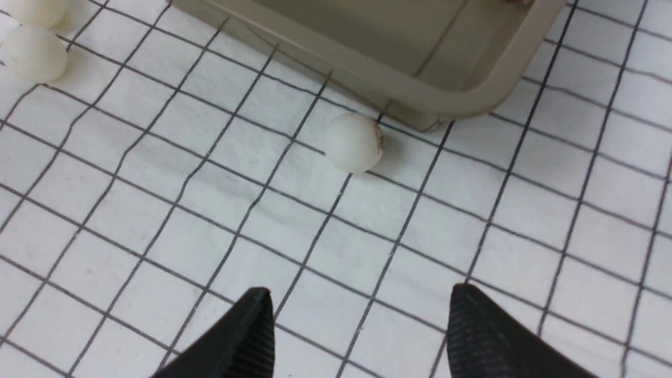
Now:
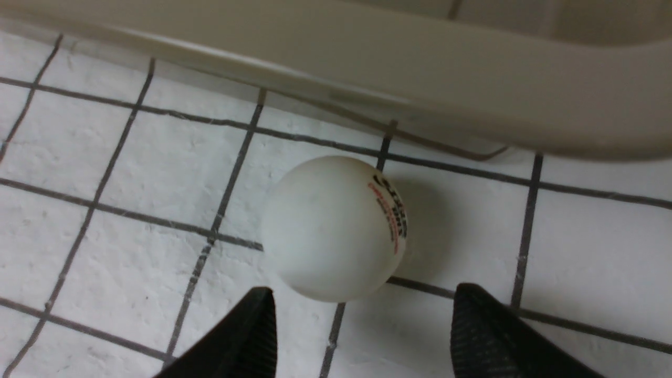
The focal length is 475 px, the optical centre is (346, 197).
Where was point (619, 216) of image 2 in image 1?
[471, 167]
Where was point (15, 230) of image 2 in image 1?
[192, 117]
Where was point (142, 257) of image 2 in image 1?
[257, 142]
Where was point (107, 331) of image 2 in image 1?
[237, 171]
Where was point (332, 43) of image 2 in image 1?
[379, 75]
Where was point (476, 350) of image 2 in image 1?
on the gripper
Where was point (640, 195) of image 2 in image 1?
[482, 160]
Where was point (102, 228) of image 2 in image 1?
[238, 125]
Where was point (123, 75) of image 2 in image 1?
[256, 53]
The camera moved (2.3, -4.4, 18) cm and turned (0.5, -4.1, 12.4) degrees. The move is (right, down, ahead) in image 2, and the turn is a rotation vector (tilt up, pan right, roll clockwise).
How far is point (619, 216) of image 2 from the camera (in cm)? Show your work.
In image 1: (471, 167)
Lens distortion: small
Corrected for the turn = (471, 167) rotated by (-0.5, 4.1, -12.4) degrees = (499, 140)
Parallax in x = 499 − 619 = -120 px
Pixels from centre = 499 − 346 = 153 px
Depth = (focal length × move right − pixels from centre × move ahead) / parallax = (475 × 2.3 − 153 × 18) / (-120) = (1092.5 − 2754) / (-120) = -1661.5 / (-120) = 13.8 cm
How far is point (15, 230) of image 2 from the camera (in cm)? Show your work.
In image 1: (192, 117)
Lens distortion: small
Corrected for the turn = (192, 117) rotated by (-0.5, 4.1, -12.4) degrees = (216, 153)
Parallax in x = 216 − 15 = 201 px
Pixels from centre = 216 − 346 = -130 px
Depth = (focal length × move right − pixels from centre × move ahead) / parallax = (475 × 2.3 − (-130) × 18) / 201 = (1092.5 − (-2340)) / 201 = 3432.5 / 201 = 17.1 cm
